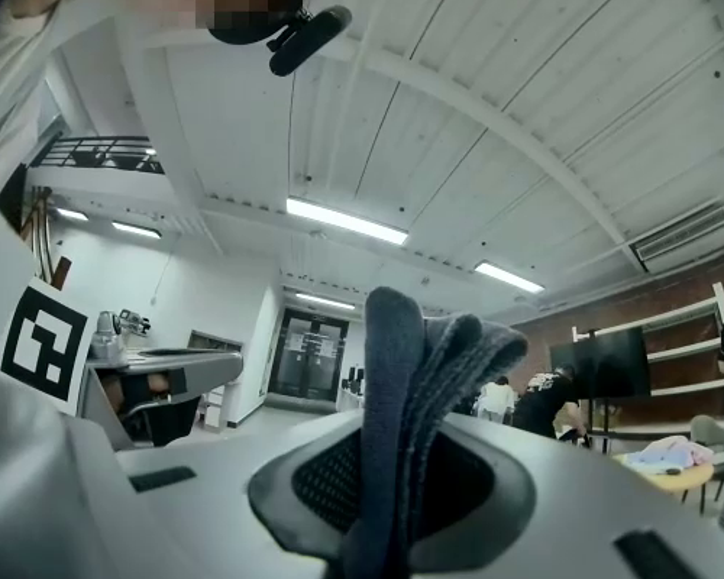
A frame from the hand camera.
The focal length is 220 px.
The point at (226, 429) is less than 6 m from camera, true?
yes

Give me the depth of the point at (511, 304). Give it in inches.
The depth is 160.1 in.

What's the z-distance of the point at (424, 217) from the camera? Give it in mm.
Estimated at 2390 mm.

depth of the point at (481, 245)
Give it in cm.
I'd say 257.5 cm.

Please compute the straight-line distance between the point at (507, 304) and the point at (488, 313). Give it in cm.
Close to 73.0 cm.

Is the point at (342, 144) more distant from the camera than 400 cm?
no

